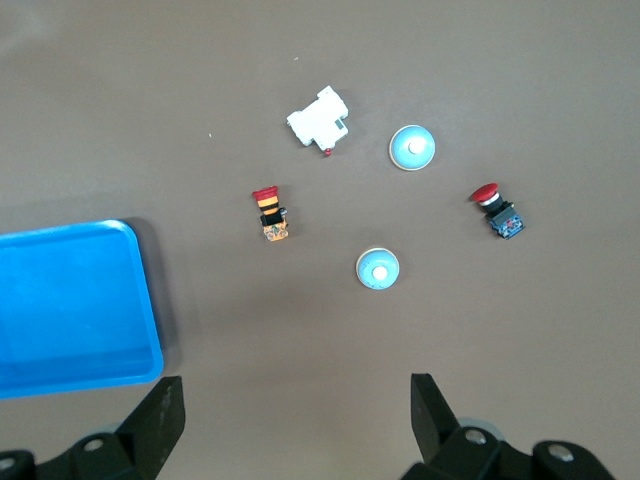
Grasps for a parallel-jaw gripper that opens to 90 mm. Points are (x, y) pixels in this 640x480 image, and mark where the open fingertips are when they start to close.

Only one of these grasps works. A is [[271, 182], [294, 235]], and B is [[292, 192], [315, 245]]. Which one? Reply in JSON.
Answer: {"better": "A", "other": "misses"}

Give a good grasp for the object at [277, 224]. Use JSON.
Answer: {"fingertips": [[256, 217], [293, 207]]}

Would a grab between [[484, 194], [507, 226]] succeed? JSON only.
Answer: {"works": false, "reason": "too_narrow"}

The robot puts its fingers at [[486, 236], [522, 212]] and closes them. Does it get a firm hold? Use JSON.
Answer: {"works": true}

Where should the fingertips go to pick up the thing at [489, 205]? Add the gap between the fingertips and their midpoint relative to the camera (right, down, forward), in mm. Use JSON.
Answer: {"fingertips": [[478, 221], [513, 198]], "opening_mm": 59, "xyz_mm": [254, -46, 563]}

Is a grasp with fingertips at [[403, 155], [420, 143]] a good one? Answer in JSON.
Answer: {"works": false, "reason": "too_narrow"}

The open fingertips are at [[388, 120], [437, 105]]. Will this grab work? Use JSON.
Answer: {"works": false, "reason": "misses"}

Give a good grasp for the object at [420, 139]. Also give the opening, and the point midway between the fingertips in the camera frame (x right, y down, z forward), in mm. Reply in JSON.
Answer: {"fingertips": [[400, 122], [421, 175]], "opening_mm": 80, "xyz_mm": [127, -132, 553]}

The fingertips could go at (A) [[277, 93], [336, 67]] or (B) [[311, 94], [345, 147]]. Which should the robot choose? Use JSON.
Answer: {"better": "B", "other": "misses"}

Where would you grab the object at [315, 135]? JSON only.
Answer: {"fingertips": [[292, 137], [352, 116]]}

